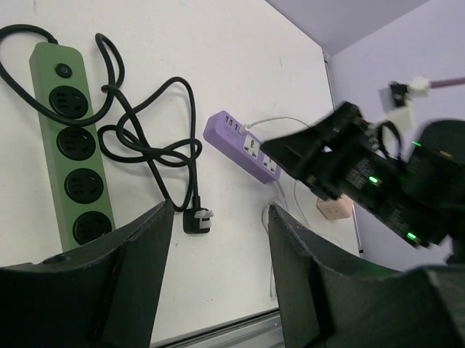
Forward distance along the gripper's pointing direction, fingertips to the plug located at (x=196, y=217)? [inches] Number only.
4.7
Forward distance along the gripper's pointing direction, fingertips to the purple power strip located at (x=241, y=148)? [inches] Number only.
9.8
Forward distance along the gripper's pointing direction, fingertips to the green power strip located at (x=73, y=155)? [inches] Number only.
4.5
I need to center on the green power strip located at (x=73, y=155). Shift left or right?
left
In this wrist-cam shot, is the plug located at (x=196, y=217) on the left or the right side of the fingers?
left
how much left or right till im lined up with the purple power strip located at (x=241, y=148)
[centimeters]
1.9 to the right
